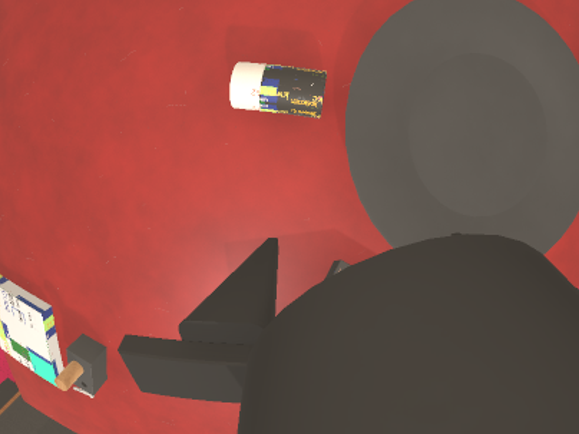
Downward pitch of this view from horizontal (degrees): 74
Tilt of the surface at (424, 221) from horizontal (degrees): 22
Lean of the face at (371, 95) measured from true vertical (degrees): 67
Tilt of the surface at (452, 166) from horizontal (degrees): 0
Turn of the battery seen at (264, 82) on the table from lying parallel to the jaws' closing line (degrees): 9
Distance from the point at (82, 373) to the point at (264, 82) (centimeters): 35
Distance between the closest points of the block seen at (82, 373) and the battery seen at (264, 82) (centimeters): 30
